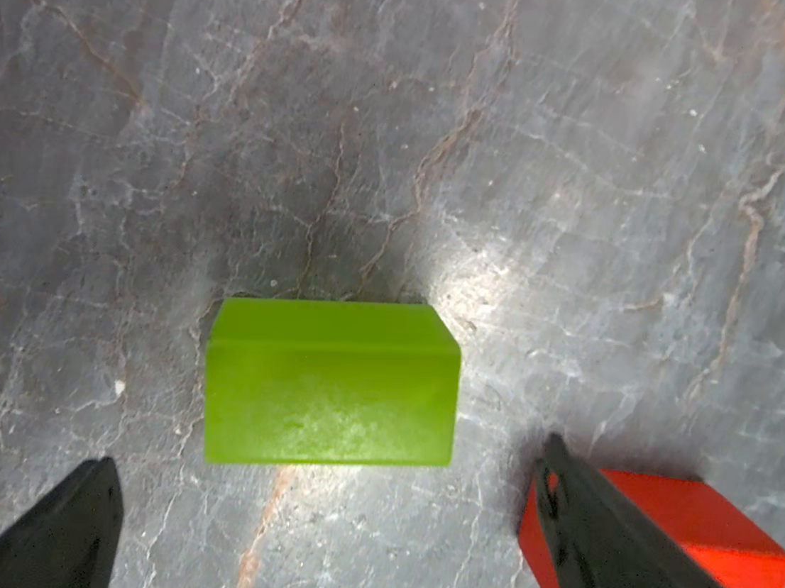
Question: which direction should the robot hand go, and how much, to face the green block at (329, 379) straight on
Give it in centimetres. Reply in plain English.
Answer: Lining the jaws up with the green block at (329, 379) requires a translation of 0.1 cm to the right and 0.8 cm up.

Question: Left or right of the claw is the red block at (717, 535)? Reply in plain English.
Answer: For alignment with the red block at (717, 535), the direction of travel is right.

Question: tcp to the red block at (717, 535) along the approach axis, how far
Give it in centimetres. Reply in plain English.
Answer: Ignoring sideways offset, the red block at (717, 535) is ahead of the fingertips along the tool axis by 1.8 cm.

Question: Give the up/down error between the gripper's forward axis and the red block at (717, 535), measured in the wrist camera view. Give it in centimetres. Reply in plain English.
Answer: To line the gripper up with the red block at (717, 535) in its own frame, it must move 4.2 cm down.

